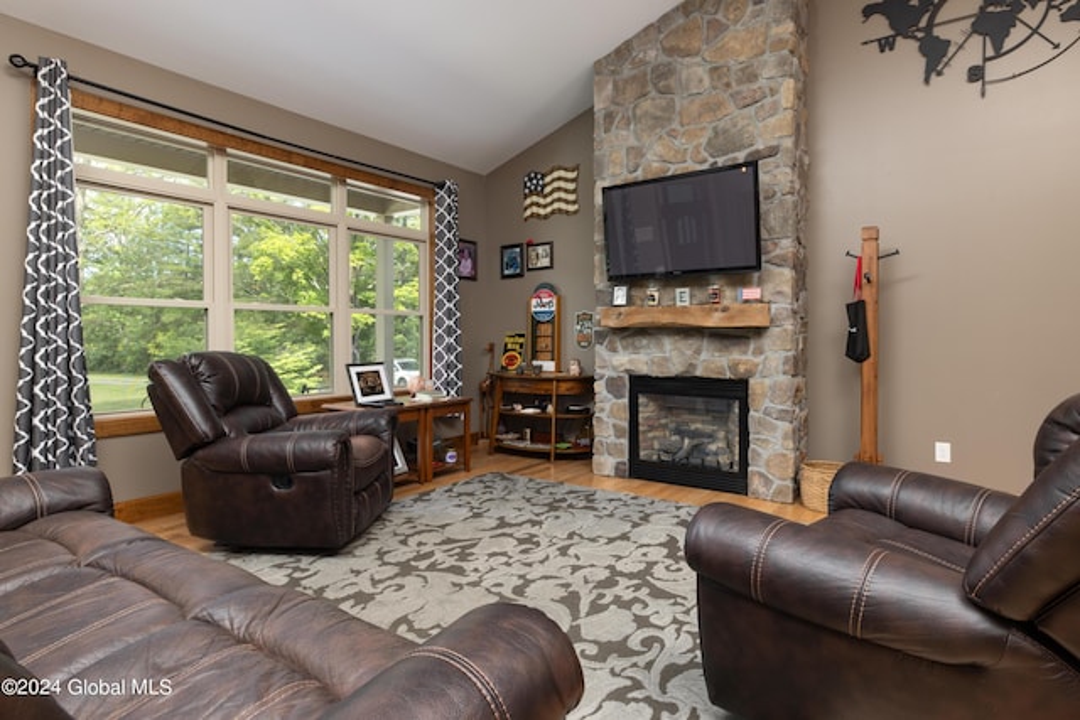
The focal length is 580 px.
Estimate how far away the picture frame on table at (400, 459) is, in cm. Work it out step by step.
Endpoints: (397, 439), (398, 476)
Physical span ≈ 26.8 cm
Span in pixels = √((398 − 397)² + (476 − 439)²) = 37 px
Distance = focal length × physical span / span in pixels = 580 × 26.8 / 37 = 420.1 cm
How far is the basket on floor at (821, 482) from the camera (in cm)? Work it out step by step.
Endpoints: (820, 459), (820, 513)
Physical span ≈ 33.2 cm
Span in pixels = 513 − 459 = 54 px
Distance = focal length × physical span / span in pixels = 580 × 33.2 / 54 = 356.6 cm
